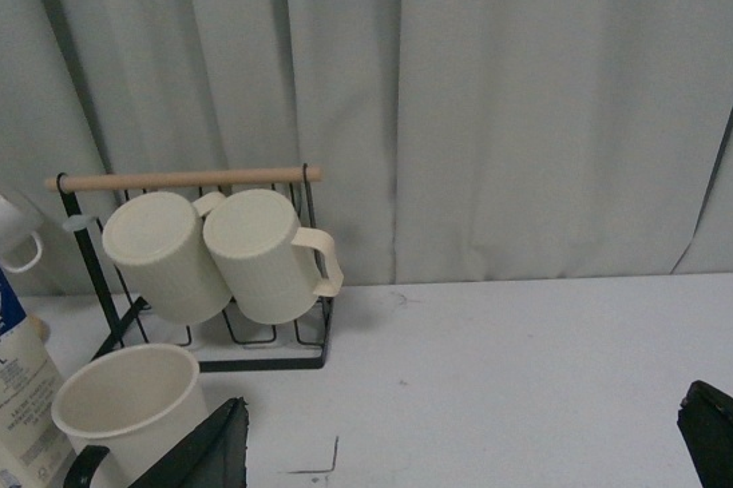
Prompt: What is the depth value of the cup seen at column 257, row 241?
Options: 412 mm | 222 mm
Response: 412 mm

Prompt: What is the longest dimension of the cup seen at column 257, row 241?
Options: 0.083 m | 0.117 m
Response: 0.117 m

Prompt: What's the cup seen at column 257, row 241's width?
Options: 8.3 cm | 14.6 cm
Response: 8.3 cm

